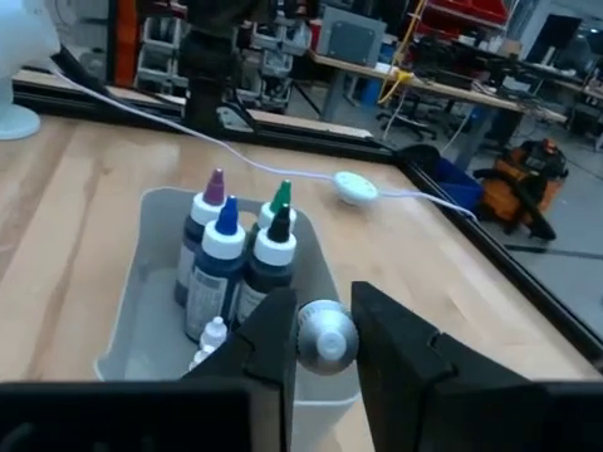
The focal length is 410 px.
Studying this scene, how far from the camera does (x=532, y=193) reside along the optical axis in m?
2.59

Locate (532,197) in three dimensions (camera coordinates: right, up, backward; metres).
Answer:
(1.425, 0.175, -2.579)

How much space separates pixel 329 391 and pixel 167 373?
111 mm

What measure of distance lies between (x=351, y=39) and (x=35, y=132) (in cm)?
190.0

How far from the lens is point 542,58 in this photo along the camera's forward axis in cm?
384.5

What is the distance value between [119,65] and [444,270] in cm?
220.3

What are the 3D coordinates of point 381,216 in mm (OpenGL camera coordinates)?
(110, 13, -573)

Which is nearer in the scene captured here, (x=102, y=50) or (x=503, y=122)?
(x=102, y=50)

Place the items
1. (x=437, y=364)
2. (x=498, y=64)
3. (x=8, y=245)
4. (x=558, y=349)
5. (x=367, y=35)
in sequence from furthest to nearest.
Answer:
(x=498, y=64) → (x=367, y=35) → (x=558, y=349) → (x=8, y=245) → (x=437, y=364)

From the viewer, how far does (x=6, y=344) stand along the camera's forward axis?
0.26 m

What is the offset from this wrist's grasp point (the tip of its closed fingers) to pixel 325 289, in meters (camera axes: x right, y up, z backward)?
(0.011, -0.026, -0.179)

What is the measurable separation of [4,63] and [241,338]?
0.53 metres

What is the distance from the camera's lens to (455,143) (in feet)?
11.33

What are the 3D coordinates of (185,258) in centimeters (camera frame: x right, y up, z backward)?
(-8.7, -2.4, -30.2)

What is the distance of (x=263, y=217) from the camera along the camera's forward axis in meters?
0.30

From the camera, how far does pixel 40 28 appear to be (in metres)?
0.45

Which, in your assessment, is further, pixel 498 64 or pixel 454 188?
pixel 498 64

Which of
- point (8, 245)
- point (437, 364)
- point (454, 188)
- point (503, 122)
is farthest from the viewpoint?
point (503, 122)

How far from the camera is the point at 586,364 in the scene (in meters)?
0.42

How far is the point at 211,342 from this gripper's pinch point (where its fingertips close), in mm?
177

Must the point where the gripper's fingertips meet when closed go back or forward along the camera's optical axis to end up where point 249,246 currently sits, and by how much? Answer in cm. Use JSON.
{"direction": "forward", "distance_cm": 17.9}

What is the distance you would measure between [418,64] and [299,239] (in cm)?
257.2

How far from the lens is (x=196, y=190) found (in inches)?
19.56

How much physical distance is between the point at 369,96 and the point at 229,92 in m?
3.21

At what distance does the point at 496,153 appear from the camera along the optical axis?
12.664 ft

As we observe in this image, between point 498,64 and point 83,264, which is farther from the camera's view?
point 498,64

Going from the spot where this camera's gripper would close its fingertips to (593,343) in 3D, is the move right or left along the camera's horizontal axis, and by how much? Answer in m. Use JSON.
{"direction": "right", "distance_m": 0.296}
